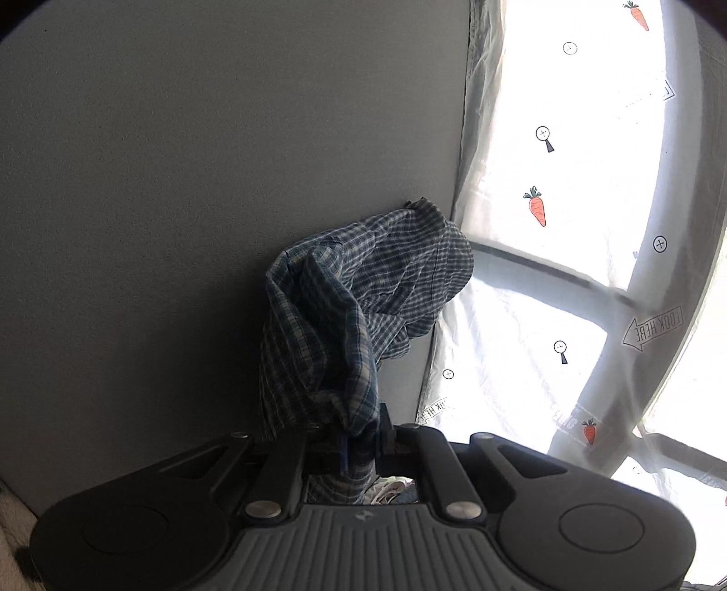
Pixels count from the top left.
Going straight from the dark grey table @ (181, 181) to point (465, 104) covers 54.2 cm.
The Euclidean distance from point (615, 158) to point (158, 189) measures 64.9 cm.
The depth at the dark grey table @ (181, 181) is 18.1 cm.
The 3D distance between point (180, 404) and point (217, 191) comes to 16.8 cm.
